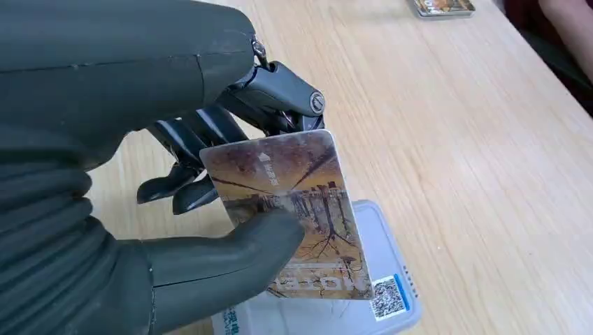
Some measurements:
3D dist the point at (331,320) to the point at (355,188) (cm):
11.8
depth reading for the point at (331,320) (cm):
19.5
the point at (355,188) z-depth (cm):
27.6
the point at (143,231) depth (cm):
21.4
